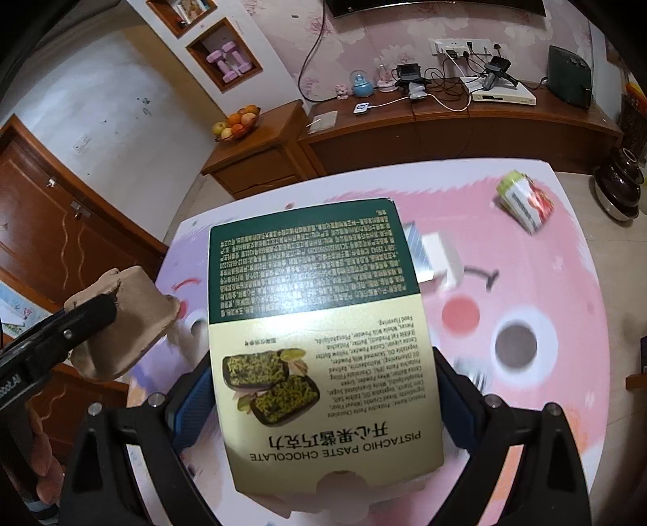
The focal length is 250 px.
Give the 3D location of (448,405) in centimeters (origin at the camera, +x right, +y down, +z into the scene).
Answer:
(4.6, 4.7, 7.5)

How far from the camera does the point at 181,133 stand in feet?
6.053

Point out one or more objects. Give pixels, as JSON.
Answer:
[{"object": "dark vase", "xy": [619, 182]}]

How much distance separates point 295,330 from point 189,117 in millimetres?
2831

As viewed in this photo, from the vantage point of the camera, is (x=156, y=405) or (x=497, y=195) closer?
(x=156, y=405)

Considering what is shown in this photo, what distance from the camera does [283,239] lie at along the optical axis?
0.305 feet

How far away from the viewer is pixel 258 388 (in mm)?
79

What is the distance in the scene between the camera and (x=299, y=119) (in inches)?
38.99

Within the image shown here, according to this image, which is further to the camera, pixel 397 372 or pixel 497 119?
pixel 497 119

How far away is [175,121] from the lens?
5.721 ft

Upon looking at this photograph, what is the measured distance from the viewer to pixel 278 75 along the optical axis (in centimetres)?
91.3

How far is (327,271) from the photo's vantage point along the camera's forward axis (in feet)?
0.290

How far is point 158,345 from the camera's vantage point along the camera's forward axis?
31.8cm

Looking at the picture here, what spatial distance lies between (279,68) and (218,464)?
1414 mm

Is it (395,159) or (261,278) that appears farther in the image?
(395,159)

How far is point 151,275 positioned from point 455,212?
7.286 feet

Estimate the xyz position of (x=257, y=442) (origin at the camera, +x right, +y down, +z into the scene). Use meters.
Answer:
(-0.024, 0.059, 0.072)

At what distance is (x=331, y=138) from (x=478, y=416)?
3.660 ft
